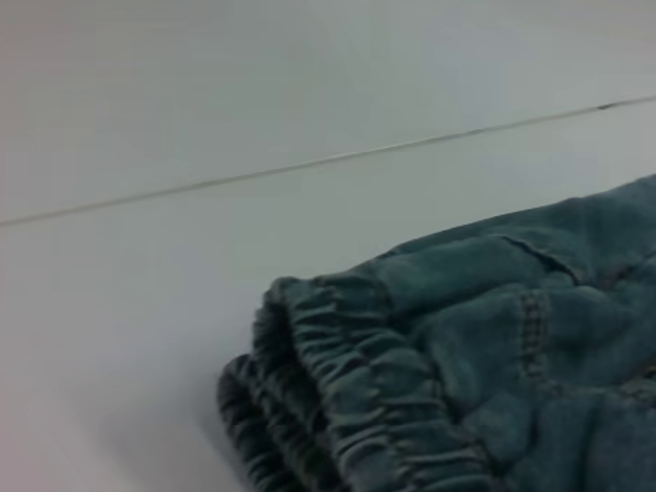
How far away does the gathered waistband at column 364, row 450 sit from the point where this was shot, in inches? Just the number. 9.5
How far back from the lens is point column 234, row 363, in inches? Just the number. 11.2
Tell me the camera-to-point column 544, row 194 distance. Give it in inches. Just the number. 18.1
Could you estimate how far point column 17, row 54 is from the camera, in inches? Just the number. 21.2
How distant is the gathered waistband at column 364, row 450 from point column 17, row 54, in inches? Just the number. 15.9
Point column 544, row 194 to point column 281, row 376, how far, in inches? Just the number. 9.2
